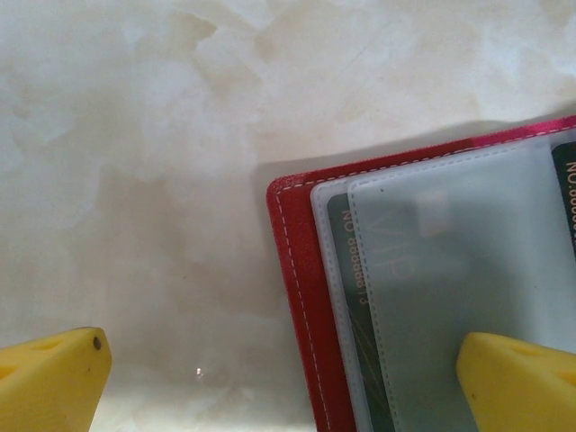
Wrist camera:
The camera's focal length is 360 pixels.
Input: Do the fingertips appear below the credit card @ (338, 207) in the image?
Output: yes
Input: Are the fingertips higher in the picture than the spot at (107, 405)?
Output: yes
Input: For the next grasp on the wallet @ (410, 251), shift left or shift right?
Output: right
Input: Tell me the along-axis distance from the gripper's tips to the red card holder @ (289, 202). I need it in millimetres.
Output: 19 millimetres
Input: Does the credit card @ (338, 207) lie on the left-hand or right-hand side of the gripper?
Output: right
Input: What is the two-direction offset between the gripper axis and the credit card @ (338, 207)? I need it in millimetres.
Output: 14 millimetres right, 35 millimetres up
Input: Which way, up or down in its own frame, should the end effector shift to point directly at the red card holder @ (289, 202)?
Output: up
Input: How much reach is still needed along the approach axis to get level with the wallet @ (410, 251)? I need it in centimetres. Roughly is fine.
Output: 1 centimetre
